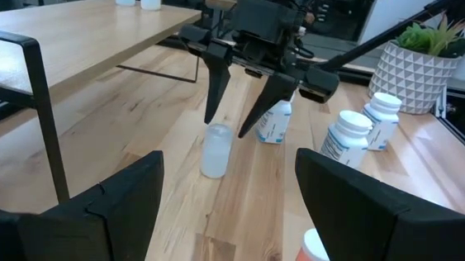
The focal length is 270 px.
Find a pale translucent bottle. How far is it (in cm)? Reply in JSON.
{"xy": [219, 132], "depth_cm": 30.8}
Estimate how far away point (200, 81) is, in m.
0.596
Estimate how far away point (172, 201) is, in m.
0.294
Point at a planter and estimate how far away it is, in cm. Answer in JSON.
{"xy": [413, 73], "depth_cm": 53.6}
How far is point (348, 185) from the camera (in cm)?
7.3
